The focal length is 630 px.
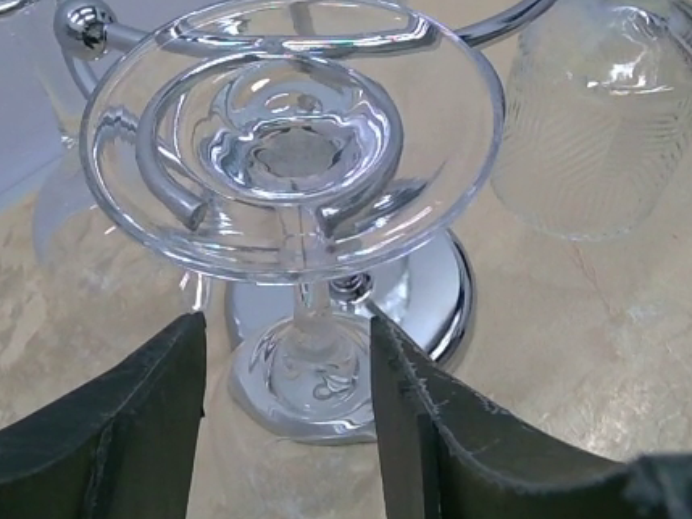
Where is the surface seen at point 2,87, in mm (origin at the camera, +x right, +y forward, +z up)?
(-245, 430, 122)

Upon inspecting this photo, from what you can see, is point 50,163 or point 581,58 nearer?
point 581,58

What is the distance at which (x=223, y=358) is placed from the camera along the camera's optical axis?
0.362 metres

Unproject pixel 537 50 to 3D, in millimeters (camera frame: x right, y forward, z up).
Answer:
(63, 207, 69)

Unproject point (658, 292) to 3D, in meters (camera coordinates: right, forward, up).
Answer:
(0.179, 0.368, -0.019)

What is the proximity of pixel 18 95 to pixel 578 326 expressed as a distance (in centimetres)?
40.9

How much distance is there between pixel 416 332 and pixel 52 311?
0.229 meters

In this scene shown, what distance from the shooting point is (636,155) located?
215mm

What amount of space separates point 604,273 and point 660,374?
6.6 cm

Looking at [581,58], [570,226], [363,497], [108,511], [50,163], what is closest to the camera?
[108,511]

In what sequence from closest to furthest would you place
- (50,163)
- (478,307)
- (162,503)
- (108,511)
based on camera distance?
(108,511) → (162,503) → (478,307) → (50,163)

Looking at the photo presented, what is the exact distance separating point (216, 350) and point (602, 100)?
250 mm

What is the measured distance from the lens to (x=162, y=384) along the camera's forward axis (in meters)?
0.106

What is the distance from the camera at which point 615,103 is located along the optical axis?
20.1 cm

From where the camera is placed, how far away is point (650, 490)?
3.7 centimetres

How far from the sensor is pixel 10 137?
45.7 cm

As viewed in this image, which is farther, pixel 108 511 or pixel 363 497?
pixel 363 497

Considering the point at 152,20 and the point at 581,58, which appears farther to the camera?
the point at 152,20

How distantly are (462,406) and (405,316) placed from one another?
0.256 meters

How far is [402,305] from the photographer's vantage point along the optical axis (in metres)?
0.353

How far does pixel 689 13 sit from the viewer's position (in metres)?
0.211

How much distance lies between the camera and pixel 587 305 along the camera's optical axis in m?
0.367

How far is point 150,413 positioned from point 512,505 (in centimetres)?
6.6
